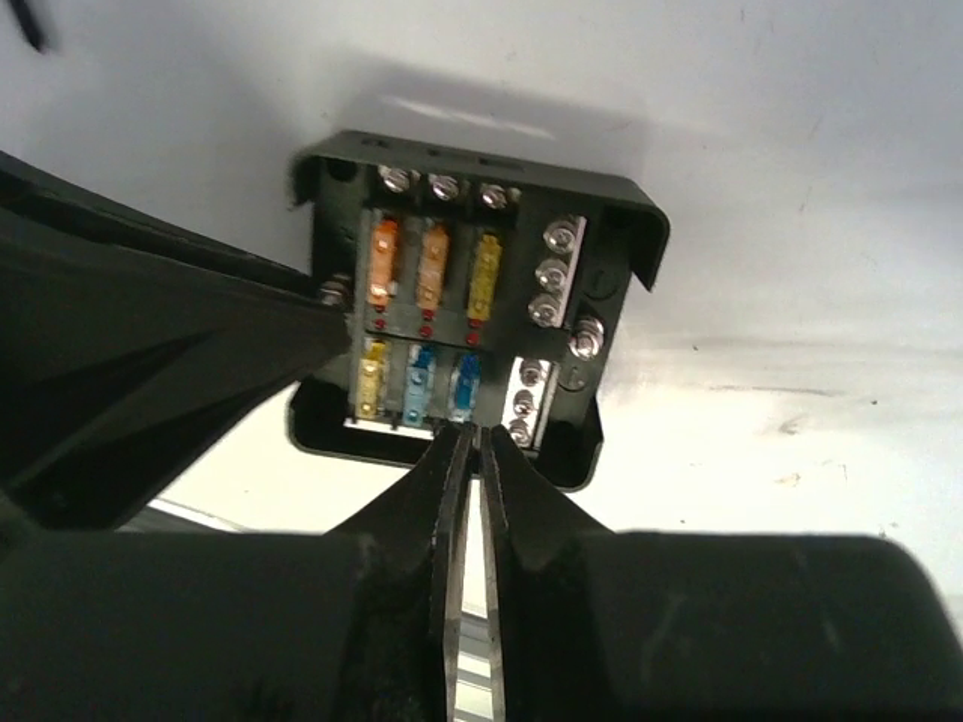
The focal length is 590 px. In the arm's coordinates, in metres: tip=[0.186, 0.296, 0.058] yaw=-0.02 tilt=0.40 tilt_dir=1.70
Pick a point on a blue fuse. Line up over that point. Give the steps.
Blue fuse: at (419, 384)
Going straight down, the gripper lands at: (470, 397)
Gap right in the picture ≈ -0.014 m
Gap up in the picture ≈ 0.005 m
Picture right, in the arm's axes = (cos(yaw), sin(yaw)) = (cos(-0.02), sin(-0.02)) = (1.000, -0.020)
Picture up, in the arm's axes = (-sin(yaw), cos(yaw)) = (0.020, 1.000)
Move = gap right × picture right + gap up × picture up = -0.014 × (1.000, -0.020) + 0.005 × (0.020, 1.000) = (-0.014, 0.005) m
Target = tip + move = (0.186, 0.296) + (-0.014, 0.005) = (0.172, 0.301) m
Distance to move = √((-0.014)² + 0.005²) = 0.015 m
Lined up to begin with (within 0.02 m)? 0.015 < 0.02, so yes
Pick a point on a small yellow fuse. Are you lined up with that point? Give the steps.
Small yellow fuse: at (489, 251)
Going straight down, the gripper lands at: (470, 397)
Gap right in the picture ≈ 0.006 m
Gap up in the picture ≈ 0.042 m
Picture right, in the arm's axes = (cos(yaw), sin(yaw)) = (cos(-0.02), sin(-0.02)) = (1.000, -0.020)
Picture up, in the arm's axes = (-sin(yaw), cos(yaw)) = (0.020, 1.000)
Move = gap right × picture right + gap up × picture up = 0.006 × (1.000, -0.020) + 0.042 × (0.020, 1.000) = (0.007, 0.042) m
Target = tip + move = (0.186, 0.296) + (0.007, 0.042) = (0.193, 0.338) m
Distance to move = √(0.007² + 0.042²) = 0.043 m
Lined up (within 0.02 m)? 0.043 ≥ 0.02, so no
